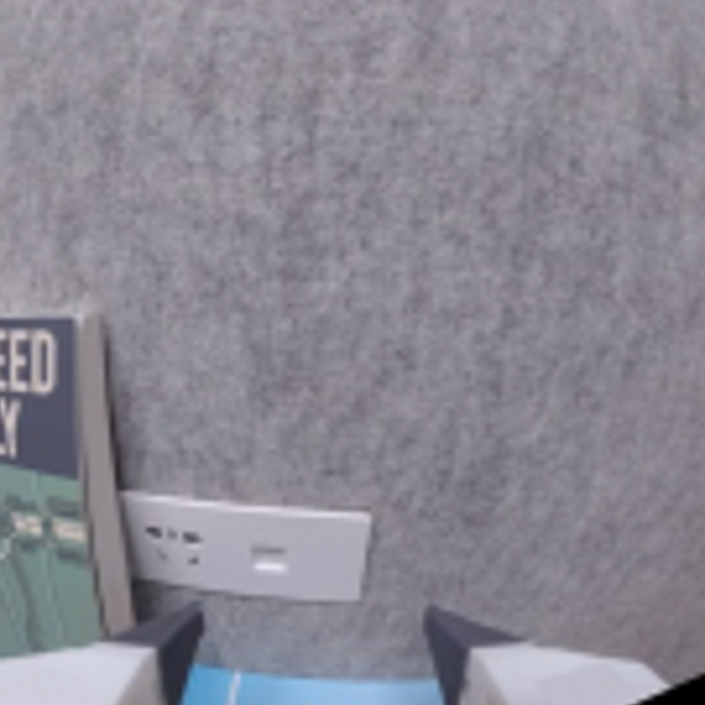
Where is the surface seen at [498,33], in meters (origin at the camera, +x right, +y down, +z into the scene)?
(0.046, -0.096, 0.105)

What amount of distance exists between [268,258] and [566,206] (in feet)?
0.300

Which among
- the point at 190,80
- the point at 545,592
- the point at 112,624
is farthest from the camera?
the point at 545,592

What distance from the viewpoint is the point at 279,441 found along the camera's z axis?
0.488 feet

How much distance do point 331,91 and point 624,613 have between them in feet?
0.907

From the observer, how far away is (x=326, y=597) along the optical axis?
172 mm

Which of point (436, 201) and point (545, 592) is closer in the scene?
point (436, 201)

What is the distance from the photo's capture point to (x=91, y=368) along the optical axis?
127mm

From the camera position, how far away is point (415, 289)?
13.2 centimetres

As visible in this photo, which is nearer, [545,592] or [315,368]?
[315,368]

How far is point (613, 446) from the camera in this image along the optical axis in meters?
0.151

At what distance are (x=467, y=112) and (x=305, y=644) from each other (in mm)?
228

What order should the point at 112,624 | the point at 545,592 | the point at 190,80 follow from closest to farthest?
the point at 190,80 < the point at 112,624 < the point at 545,592

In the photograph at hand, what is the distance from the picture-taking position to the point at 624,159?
4.58 inches

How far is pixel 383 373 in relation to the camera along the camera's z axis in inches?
5.55

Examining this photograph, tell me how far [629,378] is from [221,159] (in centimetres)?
15.1

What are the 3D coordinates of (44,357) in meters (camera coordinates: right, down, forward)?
(-0.093, 0.000, 0.116)

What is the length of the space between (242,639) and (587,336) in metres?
0.202

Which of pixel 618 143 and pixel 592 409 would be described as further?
pixel 592 409

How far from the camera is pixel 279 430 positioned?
14.7 cm

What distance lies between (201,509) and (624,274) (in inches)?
6.71

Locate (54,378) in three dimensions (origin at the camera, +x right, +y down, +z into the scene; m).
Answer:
(-0.089, 0.006, 0.117)

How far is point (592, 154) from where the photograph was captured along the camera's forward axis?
0.117 m
